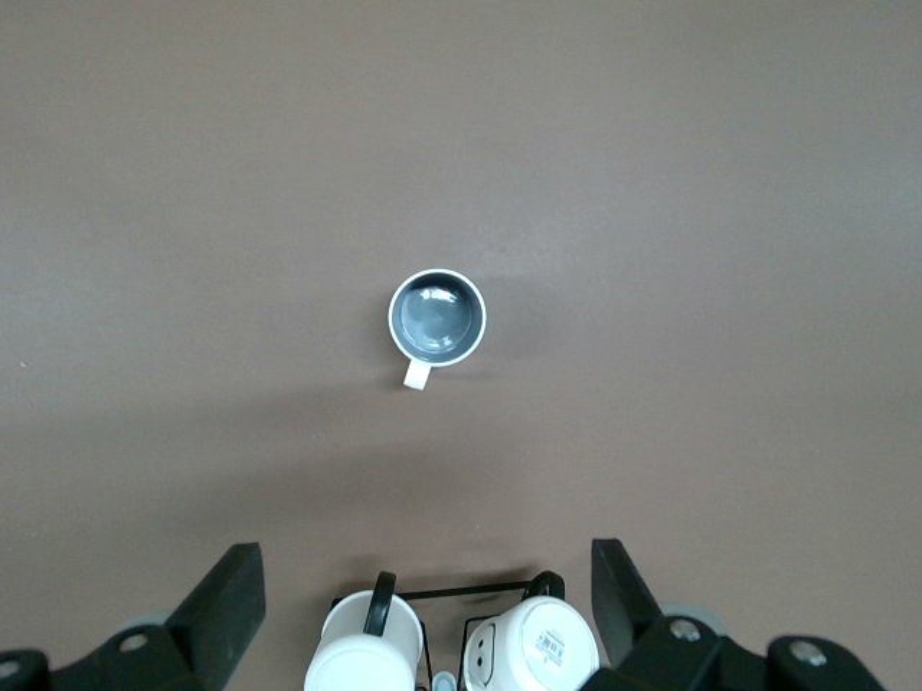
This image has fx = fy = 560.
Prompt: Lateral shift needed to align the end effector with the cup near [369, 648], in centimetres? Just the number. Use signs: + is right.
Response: -6.1

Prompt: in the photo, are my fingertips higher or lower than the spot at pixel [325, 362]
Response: lower

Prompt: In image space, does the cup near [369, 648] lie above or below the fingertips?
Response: below

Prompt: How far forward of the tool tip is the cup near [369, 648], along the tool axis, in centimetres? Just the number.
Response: 24.5

